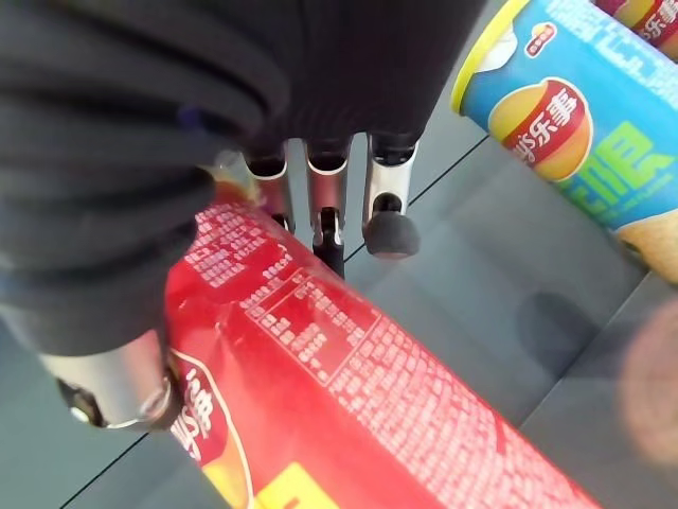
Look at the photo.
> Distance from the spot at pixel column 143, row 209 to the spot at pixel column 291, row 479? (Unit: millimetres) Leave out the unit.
68
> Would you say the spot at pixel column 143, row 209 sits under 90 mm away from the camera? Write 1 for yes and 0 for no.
1
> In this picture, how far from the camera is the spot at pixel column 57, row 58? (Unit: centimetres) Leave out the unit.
3.8
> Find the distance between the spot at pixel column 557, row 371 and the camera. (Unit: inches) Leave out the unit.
11.0
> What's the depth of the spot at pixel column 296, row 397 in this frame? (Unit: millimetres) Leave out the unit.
86
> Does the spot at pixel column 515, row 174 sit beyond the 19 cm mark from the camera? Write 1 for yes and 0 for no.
1
